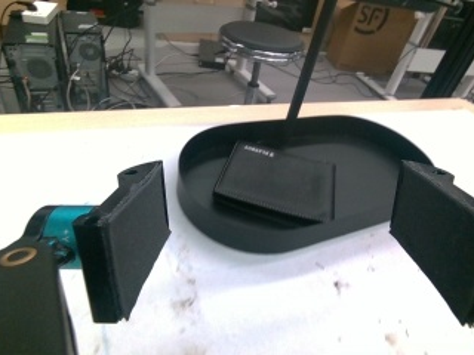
**Question:** Jaw opening for the black leather wallet?
**Answer:** It measures about 11.0 cm.

**Question:** What's the camera's distance to the black leather wallet?
**Answer:** Roughly 31.1 cm from the viewpoint.

